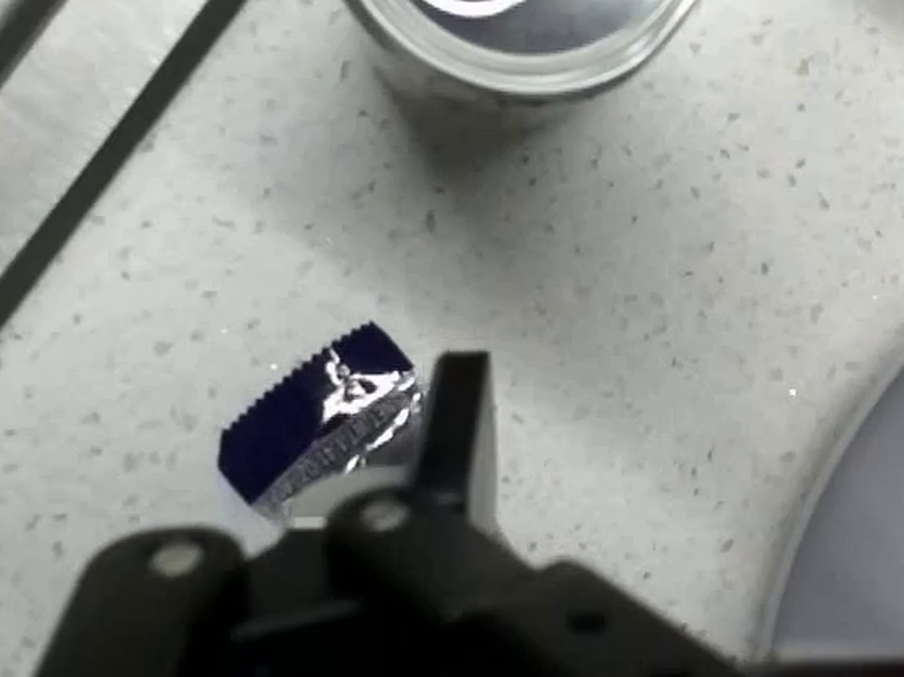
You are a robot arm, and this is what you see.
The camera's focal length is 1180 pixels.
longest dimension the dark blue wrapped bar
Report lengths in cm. approx. 4.5 centimeters
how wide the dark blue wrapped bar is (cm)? approx. 2.4 centimeters
